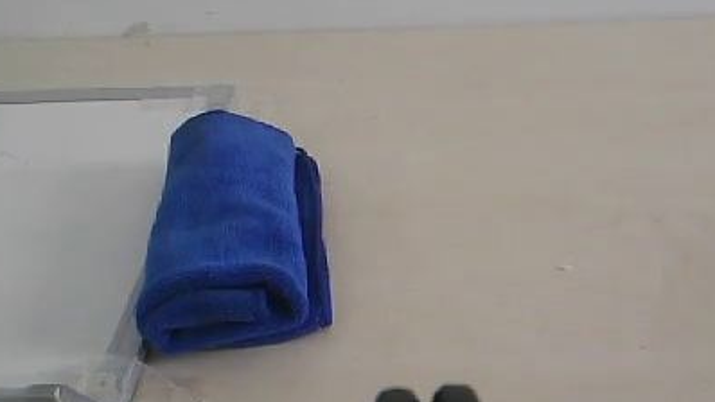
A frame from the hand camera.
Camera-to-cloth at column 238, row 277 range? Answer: 37.0 cm.
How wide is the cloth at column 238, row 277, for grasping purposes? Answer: 8.2 cm.
